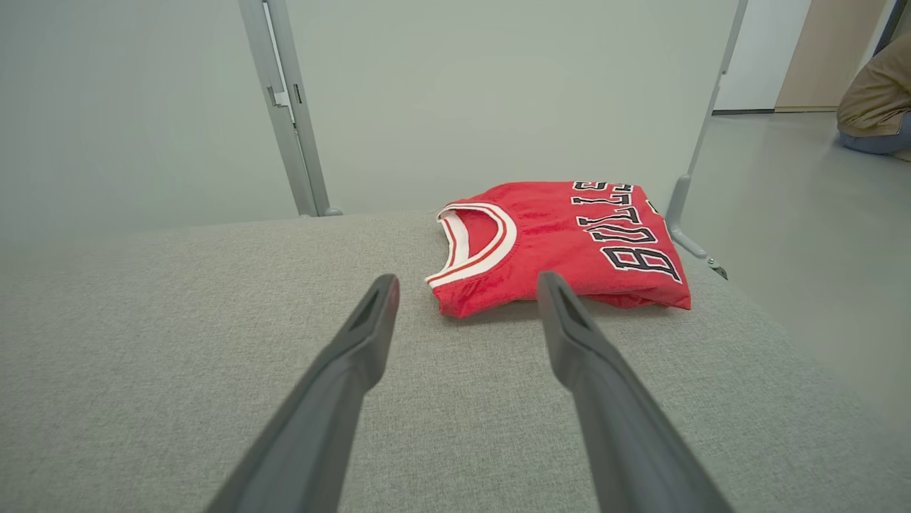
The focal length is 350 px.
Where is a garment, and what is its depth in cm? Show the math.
Pixel: (577, 229)
Edges: (449, 251), (672, 243)
Span in the image = √((672 - 449)² + (251 - 243)²) = 223 px
True span ≈ 19.9 cm
Depth = focal length · true span / span in the image = 350 · 19.9 / 223 = 31.2 cm
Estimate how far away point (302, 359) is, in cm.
25.3
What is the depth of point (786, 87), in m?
2.77
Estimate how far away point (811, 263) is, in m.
1.26
